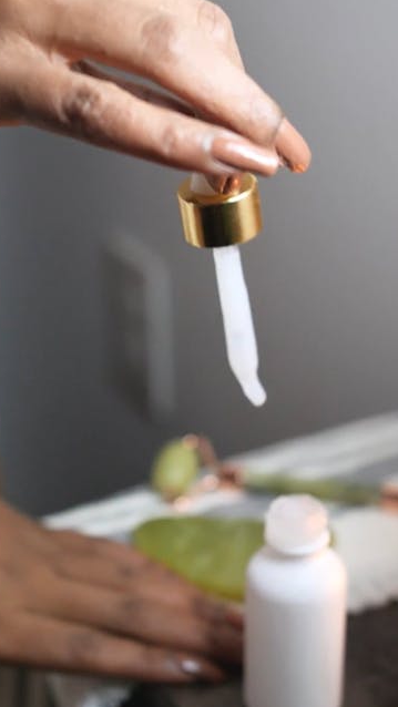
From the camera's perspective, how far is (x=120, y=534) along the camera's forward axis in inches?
29.2

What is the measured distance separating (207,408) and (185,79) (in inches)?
35.1

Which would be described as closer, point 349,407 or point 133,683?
point 133,683

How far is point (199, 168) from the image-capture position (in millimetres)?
389

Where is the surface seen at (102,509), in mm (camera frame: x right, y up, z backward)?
(-64, -104, -786)

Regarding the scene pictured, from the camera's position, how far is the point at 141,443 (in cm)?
142

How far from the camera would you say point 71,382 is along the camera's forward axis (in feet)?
4.97

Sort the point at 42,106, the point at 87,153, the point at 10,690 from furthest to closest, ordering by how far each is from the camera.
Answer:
the point at 87,153, the point at 10,690, the point at 42,106

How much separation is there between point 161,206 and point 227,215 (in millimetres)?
807

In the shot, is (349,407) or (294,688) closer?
(294,688)

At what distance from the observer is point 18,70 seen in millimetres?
380

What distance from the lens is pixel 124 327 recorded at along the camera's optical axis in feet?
4.55

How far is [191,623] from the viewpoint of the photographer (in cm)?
63

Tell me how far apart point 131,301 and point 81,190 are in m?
0.14

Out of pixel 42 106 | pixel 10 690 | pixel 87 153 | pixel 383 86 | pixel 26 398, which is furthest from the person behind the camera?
pixel 26 398

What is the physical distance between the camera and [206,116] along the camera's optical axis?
0.39 meters

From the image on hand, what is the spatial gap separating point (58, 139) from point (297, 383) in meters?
0.47

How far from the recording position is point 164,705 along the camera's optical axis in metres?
0.59

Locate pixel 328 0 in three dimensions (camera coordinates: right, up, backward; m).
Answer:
(0.10, 0.28, -0.94)

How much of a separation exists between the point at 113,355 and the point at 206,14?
1037mm

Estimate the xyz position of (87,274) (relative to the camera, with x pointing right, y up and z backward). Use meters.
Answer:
(-0.13, 0.10, -1.42)

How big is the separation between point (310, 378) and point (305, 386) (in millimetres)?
11

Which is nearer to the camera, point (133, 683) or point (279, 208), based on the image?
point (133, 683)
